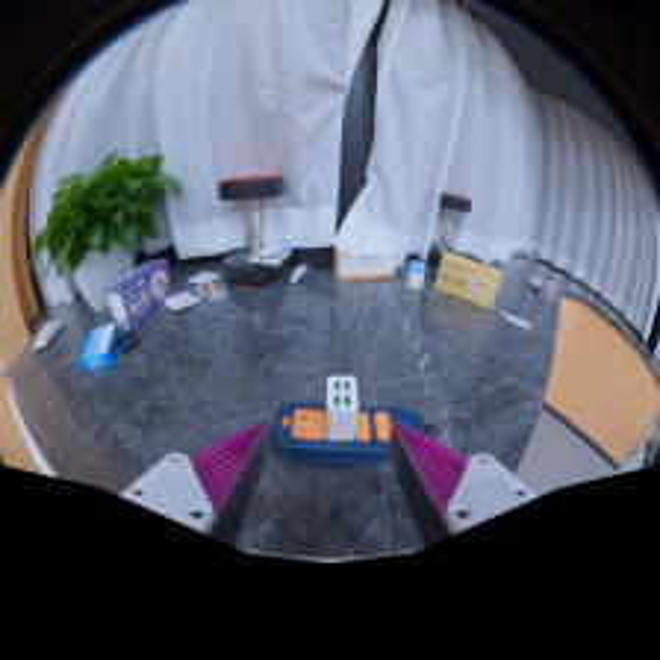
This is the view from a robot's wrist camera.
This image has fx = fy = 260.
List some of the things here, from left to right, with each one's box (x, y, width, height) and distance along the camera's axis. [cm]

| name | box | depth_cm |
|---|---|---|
| purple box | [106, 259, 65, 74] | 41.9 |
| black stool | [218, 177, 68, 109] | 48.7 |
| blue orange power strip | [271, 404, 153, 62] | 24.9 |
| white orange box | [333, 245, 68, 35] | 66.3 |
| small blue white box | [407, 259, 17, 30] | 65.1 |
| yellow box | [436, 253, 65, 56] | 59.5 |

